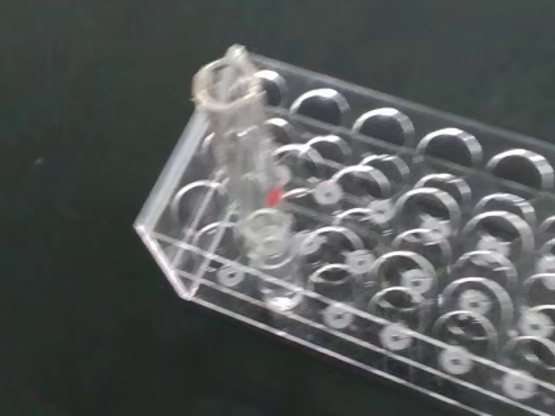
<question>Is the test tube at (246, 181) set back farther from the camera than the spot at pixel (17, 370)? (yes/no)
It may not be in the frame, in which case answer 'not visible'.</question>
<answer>no</answer>
